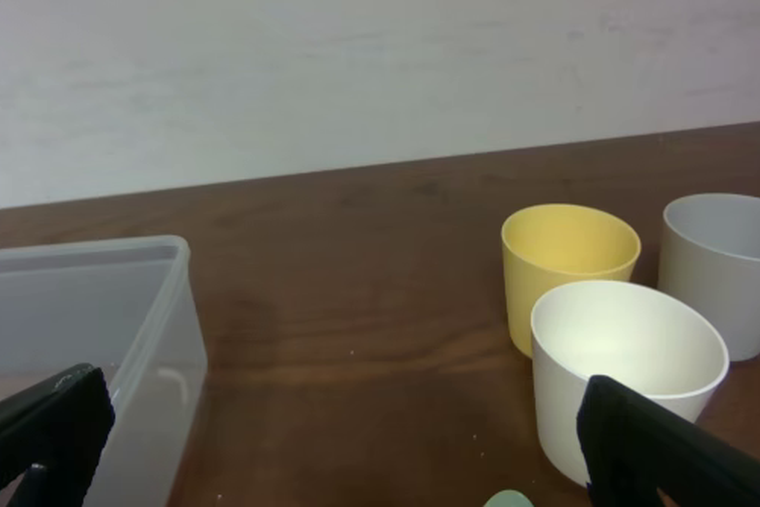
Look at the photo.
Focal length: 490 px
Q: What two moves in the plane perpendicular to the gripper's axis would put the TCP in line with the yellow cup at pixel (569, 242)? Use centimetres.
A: Shift 15 cm to the right and 6 cm down.
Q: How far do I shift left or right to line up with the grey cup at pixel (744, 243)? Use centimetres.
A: Looks like 25 cm to the right.
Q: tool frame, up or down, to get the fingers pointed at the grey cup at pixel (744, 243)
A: To aim directly at the grey cup at pixel (744, 243), the end effector must shift, in its own frame, down.
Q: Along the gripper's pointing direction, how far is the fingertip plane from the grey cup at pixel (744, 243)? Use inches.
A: Approx. 8 in.
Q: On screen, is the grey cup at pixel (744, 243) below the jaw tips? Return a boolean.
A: False.
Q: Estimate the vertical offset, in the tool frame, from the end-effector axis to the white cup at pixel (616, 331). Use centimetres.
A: The TCP, moving up or down in the end effector's frame to center on the white cup at pixel (616, 331), needs to go 8 cm down.
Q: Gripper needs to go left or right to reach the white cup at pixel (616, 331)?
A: Right, judging by the image.
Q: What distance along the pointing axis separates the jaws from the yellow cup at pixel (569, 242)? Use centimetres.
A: 21 cm forward.
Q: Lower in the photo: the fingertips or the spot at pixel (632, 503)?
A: The spot at pixel (632, 503) is lower in the photo.
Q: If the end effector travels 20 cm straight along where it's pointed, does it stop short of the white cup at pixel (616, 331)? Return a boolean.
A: False
